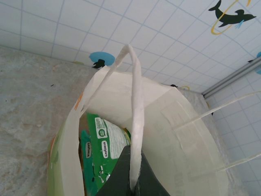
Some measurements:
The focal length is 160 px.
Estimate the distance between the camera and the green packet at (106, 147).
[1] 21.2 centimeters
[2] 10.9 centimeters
1
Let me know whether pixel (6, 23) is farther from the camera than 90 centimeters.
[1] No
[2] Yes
1
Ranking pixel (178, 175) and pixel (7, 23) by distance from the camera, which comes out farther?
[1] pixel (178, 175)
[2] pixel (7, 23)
2
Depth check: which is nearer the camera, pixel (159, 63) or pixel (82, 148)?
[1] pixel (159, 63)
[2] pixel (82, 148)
2
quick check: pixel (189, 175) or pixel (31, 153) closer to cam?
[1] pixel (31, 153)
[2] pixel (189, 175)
2
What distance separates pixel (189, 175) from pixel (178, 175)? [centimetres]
2.0 centimeters
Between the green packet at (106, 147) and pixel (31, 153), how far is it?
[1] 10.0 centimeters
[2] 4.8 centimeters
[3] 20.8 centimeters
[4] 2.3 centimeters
3
